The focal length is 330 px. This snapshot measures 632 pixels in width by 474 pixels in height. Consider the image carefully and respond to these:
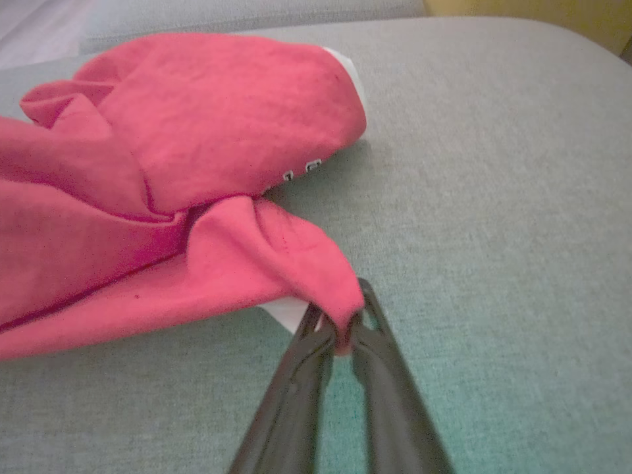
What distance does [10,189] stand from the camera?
114 millimetres

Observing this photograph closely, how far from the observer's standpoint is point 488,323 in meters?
0.138

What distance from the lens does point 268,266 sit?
0.377 ft

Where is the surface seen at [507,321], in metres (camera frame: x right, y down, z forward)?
(0.086, 0.038, 0.138)

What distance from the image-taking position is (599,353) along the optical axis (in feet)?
0.417

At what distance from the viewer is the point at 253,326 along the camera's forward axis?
144 mm

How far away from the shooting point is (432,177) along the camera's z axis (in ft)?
0.615

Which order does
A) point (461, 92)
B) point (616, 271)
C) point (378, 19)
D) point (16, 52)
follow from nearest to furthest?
point (616, 271) < point (461, 92) < point (378, 19) < point (16, 52)

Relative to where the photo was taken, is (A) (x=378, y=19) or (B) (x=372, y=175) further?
(A) (x=378, y=19)

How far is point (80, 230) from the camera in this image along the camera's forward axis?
0.400 ft

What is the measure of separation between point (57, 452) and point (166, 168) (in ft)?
0.397

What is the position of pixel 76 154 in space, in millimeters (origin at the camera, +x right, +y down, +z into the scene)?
(-88, -30, 126)

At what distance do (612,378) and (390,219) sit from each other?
122 mm

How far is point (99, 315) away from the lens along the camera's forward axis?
11.8cm

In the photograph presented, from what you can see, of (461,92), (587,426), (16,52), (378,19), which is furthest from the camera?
(16,52)

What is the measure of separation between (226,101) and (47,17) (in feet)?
7.187

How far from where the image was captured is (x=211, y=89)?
0.158m

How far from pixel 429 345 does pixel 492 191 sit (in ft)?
0.328

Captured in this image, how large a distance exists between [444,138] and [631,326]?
14.3cm

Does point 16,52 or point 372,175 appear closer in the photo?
point 372,175

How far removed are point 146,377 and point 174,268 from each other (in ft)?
0.156

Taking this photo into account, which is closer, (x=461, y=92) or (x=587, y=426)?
(x=587, y=426)

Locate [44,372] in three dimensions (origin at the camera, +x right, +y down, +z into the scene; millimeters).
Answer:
(-117, 58, 139)
